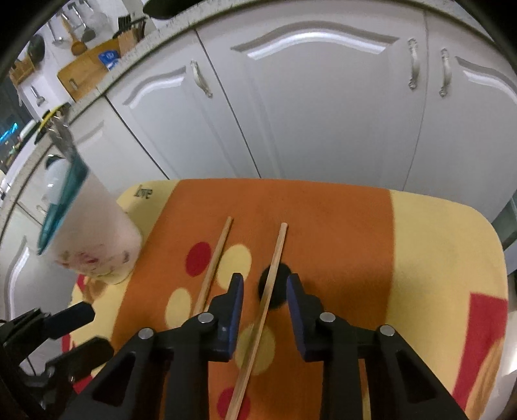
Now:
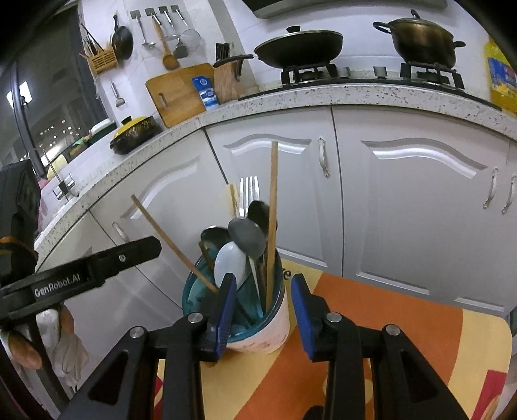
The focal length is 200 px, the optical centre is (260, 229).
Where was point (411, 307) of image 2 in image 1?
[287, 192]
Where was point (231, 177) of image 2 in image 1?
[136, 131]
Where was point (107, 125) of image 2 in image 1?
[33, 126]
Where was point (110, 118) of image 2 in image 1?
[35, 118]
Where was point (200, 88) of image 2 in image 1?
[106, 61]
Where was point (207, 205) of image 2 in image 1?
[119, 165]
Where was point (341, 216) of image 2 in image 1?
[242, 135]
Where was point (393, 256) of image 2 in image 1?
[314, 167]
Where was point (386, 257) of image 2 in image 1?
[308, 171]
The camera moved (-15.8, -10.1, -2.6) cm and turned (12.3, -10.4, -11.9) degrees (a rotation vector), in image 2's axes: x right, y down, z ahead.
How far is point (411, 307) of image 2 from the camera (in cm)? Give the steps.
In image 1: (287, 192)
Lens distortion: too large to triangulate
Estimated depth: about 21.4 cm
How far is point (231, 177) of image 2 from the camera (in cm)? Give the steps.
In image 1: (136, 131)
Lens distortion: too large to triangulate
Estimated depth: about 74.0 cm
